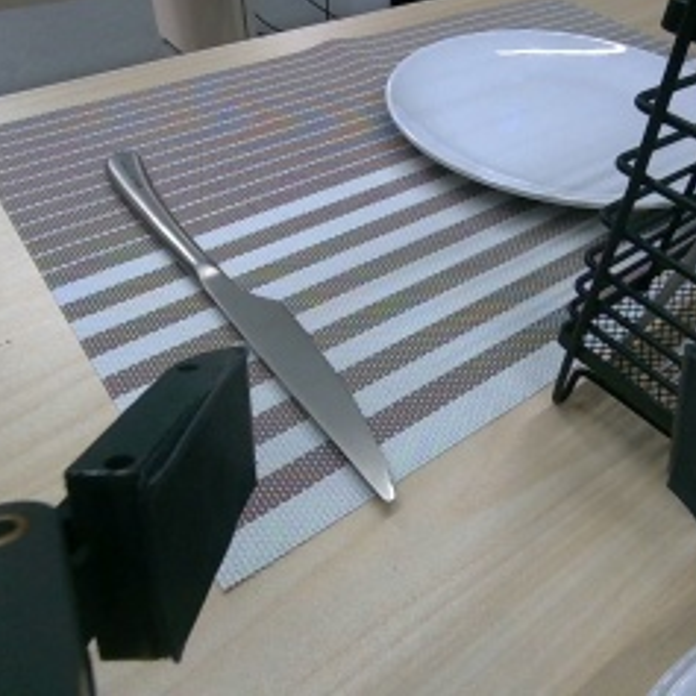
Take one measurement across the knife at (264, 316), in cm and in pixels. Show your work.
Real span ≈ 1.9 cm
Edge pixels: (243, 335), (279, 304)
Apparent span = √((279 - 243)² + (335 - 304)²) = 48 px
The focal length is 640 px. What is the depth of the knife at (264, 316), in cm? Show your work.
Distance from the camera = focal length · real span / apparent span = 640 · 1.9 / 48 = 25.3 cm
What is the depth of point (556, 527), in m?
0.19
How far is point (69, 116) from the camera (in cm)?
34.8
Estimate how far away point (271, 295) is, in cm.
25.7
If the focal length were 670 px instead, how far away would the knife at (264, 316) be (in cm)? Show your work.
Distance from the camera = focal length · real span / apparent span = 670 · 1.9 / 48 = 26.5 cm
